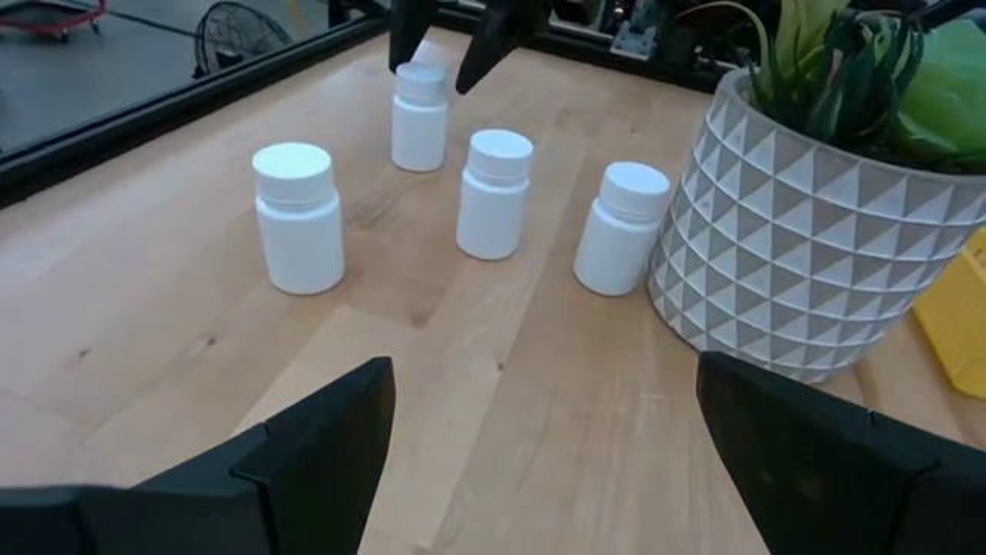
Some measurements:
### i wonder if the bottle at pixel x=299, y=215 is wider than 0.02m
yes

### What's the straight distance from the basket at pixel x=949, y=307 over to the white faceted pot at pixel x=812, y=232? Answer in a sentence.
The actual distance between the basket at pixel x=949, y=307 and the white faceted pot at pixel x=812, y=232 is close to 0.170m.

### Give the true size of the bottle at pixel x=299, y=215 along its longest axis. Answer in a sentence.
At full length, the bottle at pixel x=299, y=215 measures close to 0.077m.

